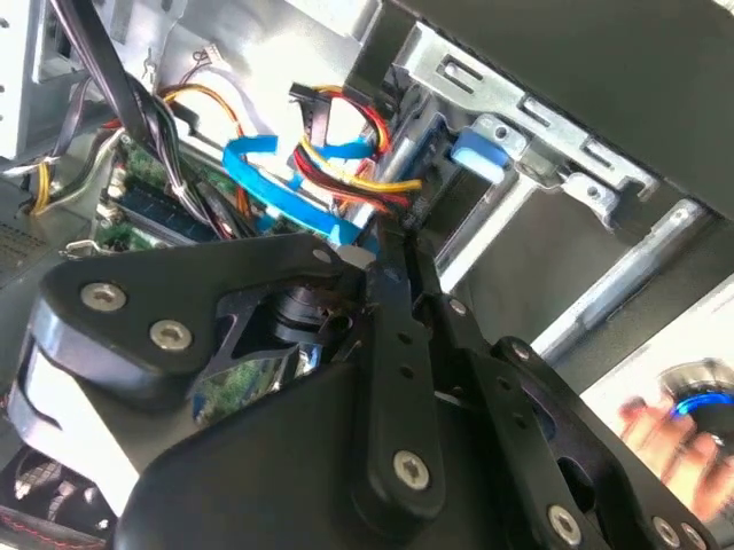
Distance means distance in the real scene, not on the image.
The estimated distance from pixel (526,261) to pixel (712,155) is 5.2 inches.
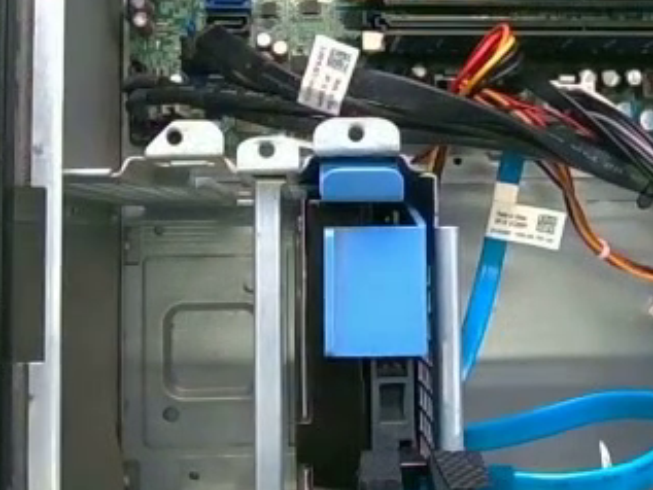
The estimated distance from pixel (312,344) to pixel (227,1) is 6.8 inches.
